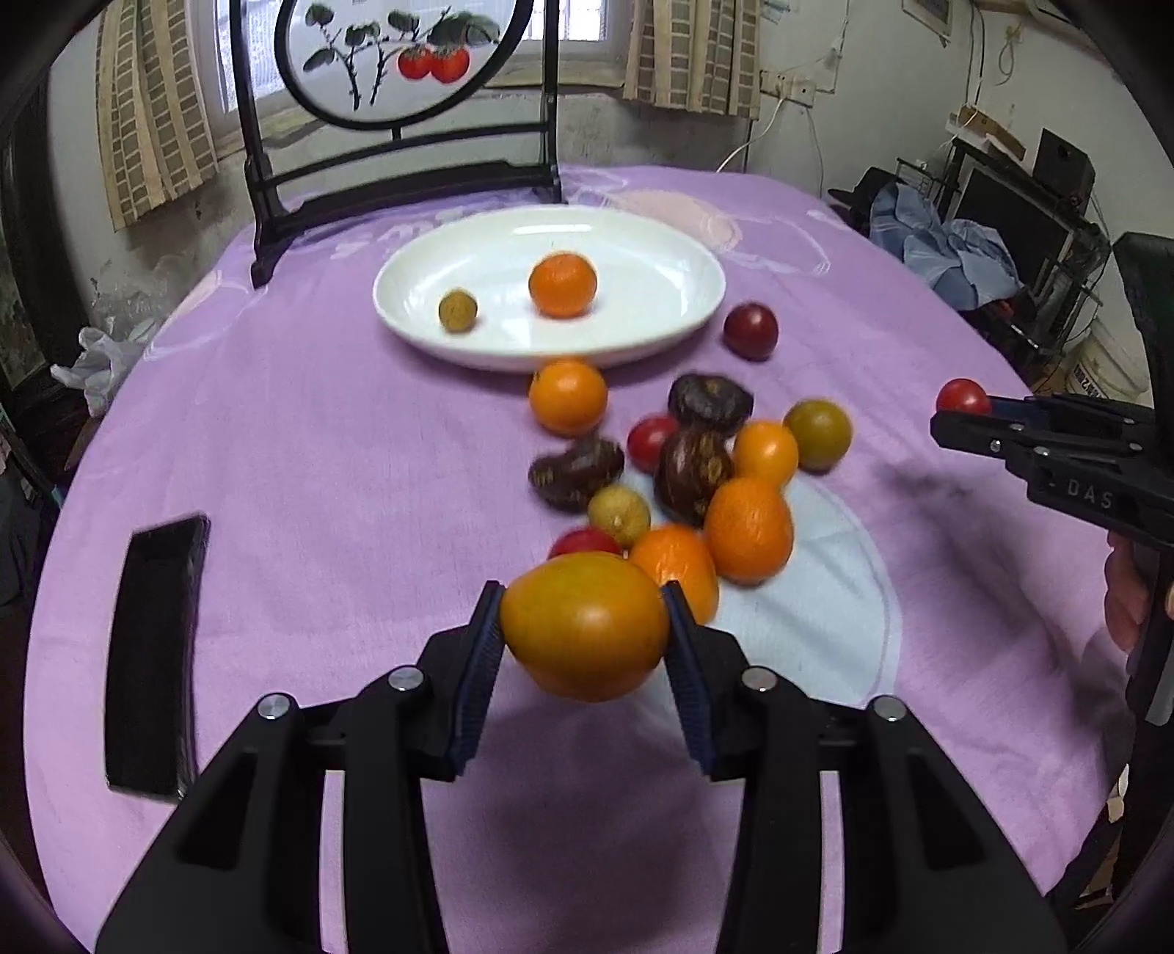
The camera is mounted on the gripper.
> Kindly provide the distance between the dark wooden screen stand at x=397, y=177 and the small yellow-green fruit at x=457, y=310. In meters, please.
0.301 m
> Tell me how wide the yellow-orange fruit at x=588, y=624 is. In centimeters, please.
3.7 cm
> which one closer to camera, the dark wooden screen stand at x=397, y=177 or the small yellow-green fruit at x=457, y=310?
the small yellow-green fruit
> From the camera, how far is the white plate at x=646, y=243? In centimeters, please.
35.8 cm
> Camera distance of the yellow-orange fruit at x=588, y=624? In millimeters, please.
92 mm
